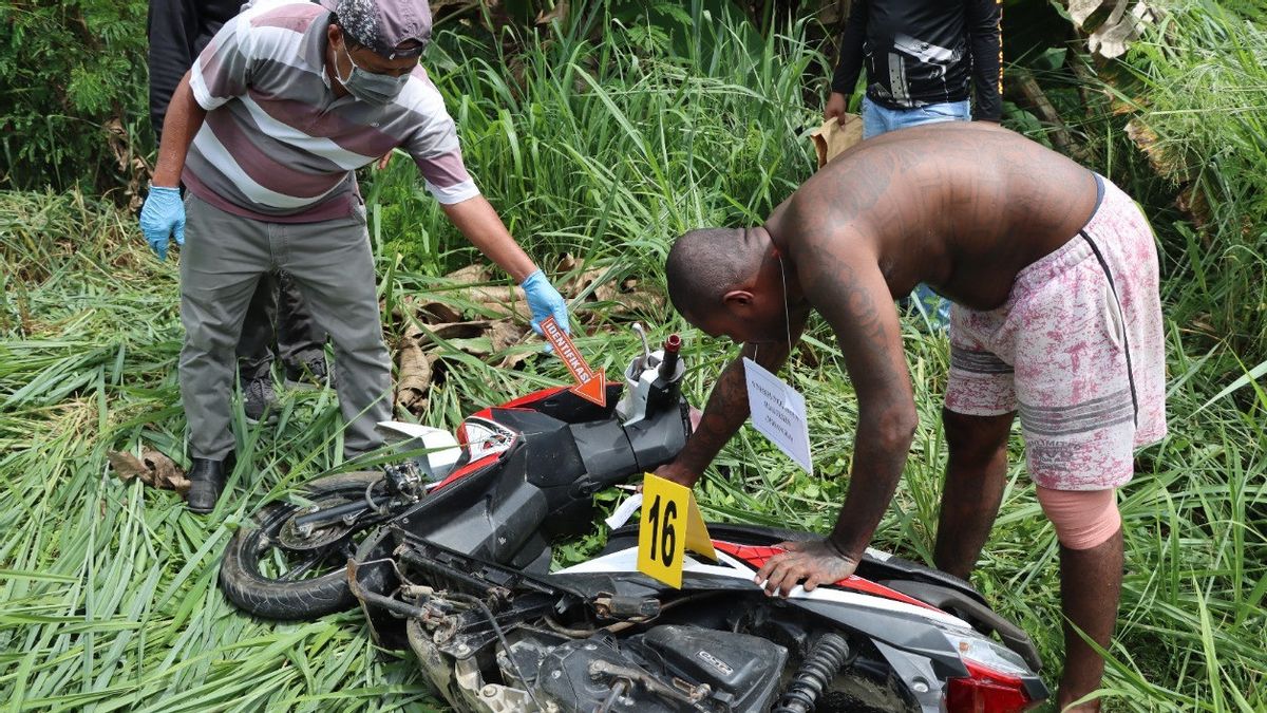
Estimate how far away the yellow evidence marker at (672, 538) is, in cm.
234.4
